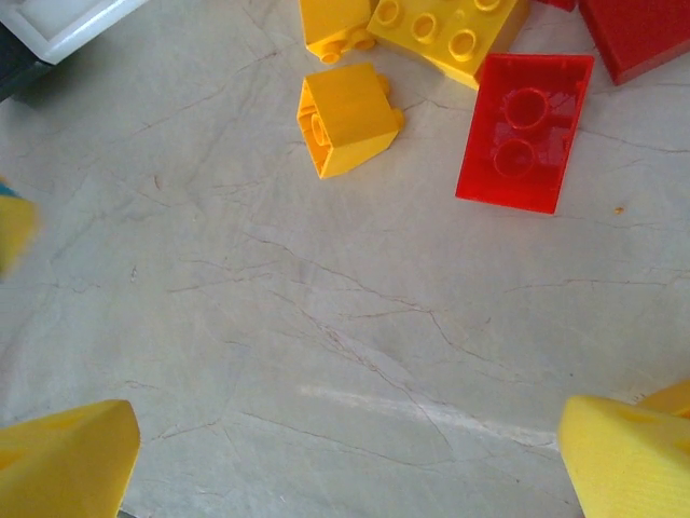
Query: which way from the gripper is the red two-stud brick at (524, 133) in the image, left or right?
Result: Right.
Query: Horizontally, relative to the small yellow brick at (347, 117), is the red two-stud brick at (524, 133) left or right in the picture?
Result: Right.
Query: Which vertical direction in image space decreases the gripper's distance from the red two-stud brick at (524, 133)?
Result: Up.
